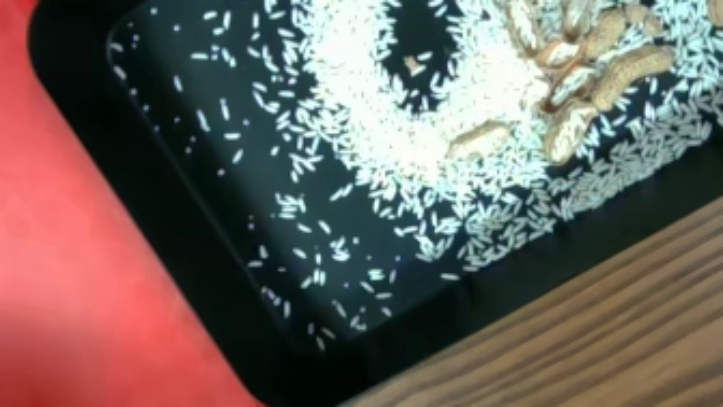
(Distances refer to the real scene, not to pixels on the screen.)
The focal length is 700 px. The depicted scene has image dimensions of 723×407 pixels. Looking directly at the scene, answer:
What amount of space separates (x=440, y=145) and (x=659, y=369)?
5.23 inches

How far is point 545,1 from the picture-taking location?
265 mm

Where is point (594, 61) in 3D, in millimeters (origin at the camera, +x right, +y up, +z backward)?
(90, 55, -266)

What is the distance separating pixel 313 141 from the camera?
11.38 inches

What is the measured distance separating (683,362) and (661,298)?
0.030 meters

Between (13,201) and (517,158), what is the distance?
0.720ft

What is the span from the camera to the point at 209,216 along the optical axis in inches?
11.85

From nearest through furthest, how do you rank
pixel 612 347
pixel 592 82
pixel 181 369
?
pixel 592 82, pixel 612 347, pixel 181 369

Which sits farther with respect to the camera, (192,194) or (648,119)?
(192,194)

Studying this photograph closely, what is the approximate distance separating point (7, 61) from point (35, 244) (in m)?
0.080

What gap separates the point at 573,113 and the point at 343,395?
0.143m

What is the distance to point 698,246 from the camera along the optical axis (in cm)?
27.6

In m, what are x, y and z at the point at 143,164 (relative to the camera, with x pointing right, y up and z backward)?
(-0.087, 0.015, -0.284)

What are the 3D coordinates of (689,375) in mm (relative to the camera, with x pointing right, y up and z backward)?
(139, -73, -287)

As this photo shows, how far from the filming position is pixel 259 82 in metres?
0.288

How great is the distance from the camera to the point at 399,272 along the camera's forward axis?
295mm

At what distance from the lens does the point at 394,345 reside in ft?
0.946

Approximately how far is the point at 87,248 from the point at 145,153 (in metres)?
0.058

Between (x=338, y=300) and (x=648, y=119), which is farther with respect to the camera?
(x=338, y=300)

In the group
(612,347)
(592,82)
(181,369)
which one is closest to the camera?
(592,82)

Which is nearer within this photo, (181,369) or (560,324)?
(560,324)

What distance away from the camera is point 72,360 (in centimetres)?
32.5

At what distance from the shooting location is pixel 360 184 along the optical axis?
11.39 inches
